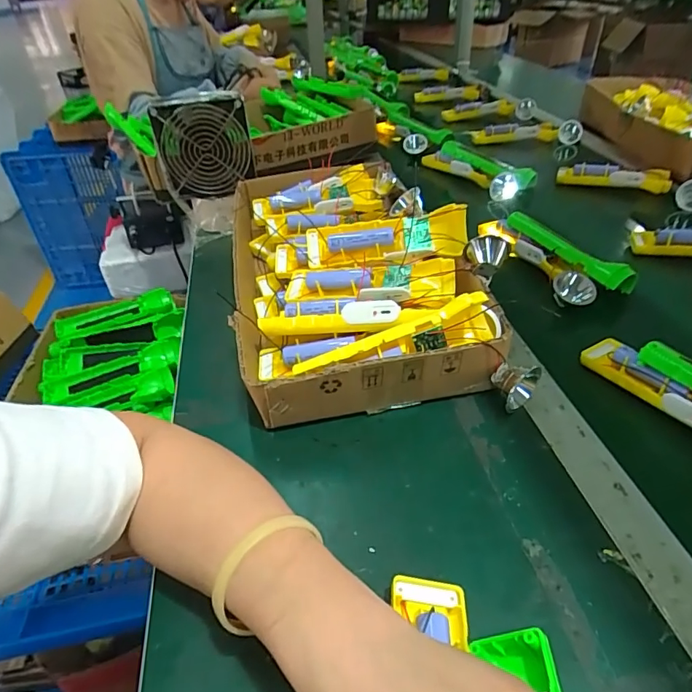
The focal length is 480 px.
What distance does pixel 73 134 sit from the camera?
1.59 meters

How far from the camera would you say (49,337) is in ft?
2.30

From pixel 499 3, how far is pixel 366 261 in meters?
2.13

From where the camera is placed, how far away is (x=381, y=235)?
472 millimetres

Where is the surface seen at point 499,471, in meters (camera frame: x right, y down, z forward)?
(0.115, 0.095, 0.361)

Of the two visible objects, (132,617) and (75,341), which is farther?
(75,341)

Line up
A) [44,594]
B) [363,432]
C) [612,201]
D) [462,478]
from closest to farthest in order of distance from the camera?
[462,478], [363,432], [44,594], [612,201]

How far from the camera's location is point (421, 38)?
2.05 m

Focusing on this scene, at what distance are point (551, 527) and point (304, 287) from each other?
295 mm

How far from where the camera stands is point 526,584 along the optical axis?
0.30 metres

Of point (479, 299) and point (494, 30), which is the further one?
point (494, 30)

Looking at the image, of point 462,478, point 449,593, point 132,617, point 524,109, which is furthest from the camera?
point 524,109

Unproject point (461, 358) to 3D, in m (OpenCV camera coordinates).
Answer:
(0.092, 0.010, 0.383)

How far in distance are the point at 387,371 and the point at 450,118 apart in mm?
942

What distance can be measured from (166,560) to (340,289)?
279 mm

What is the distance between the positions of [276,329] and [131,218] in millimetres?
720

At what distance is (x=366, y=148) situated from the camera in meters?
0.89

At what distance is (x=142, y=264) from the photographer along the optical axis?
1.02 m

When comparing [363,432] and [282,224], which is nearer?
[363,432]

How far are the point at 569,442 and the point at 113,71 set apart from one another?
103.4 centimetres

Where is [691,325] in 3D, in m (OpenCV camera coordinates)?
(0.376, -0.022, 0.521)

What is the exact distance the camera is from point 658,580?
0.30m

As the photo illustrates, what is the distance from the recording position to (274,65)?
1519mm
